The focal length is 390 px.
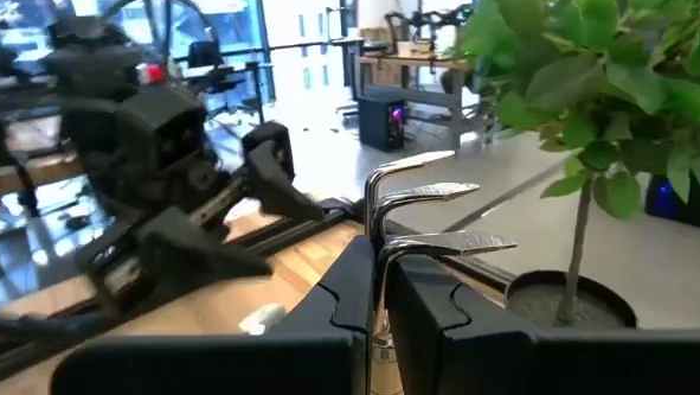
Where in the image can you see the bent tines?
(438,195)

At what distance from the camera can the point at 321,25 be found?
4919mm

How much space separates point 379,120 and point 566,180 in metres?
3.522

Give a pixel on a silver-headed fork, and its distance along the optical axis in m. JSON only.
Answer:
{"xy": [443, 243], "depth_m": 0.097}

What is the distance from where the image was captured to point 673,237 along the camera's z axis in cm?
223.6

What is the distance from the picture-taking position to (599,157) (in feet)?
0.795

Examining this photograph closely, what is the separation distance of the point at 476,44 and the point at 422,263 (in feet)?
0.787

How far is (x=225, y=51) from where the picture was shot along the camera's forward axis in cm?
469.9

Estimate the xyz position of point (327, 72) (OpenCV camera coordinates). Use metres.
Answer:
(-0.300, -1.662, 5.100)

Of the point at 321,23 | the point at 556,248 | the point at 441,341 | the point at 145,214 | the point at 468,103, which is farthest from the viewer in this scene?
the point at 321,23

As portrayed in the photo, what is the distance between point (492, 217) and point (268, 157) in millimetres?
2512

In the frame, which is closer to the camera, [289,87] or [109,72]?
[109,72]

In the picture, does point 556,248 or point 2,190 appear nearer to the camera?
point 2,190

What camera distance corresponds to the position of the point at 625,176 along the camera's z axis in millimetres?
255

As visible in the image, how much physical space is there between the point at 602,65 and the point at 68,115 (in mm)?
352

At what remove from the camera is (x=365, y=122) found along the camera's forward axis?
12.727 feet

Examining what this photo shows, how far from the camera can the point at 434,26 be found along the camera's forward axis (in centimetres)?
375.6

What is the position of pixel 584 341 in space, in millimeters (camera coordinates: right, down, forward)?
(22, 13, 36)

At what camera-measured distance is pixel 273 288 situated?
0.608 metres
